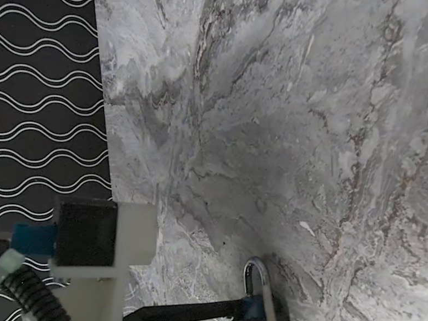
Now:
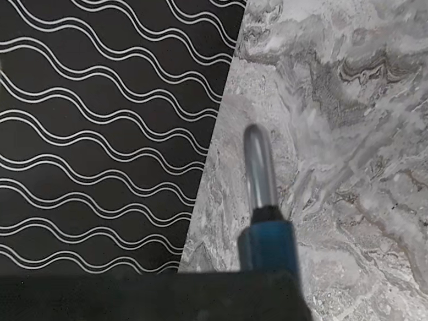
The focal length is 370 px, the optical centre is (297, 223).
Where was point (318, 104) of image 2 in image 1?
[149, 130]
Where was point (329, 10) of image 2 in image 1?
[136, 53]
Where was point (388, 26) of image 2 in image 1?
[162, 62]
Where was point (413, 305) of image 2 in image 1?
[214, 263]
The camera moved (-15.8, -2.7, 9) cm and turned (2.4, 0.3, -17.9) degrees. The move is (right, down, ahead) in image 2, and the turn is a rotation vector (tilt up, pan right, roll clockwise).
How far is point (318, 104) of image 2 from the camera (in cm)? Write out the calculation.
In image 1: (149, 130)
Lens distortion: small, but non-square pixels can throw off triangulation
Depth ≈ 34.7 cm
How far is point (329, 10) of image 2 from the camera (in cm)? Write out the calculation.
In image 1: (136, 53)
Lens distortion: small, but non-square pixels can throw off triangulation
Depth ≈ 35.5 cm
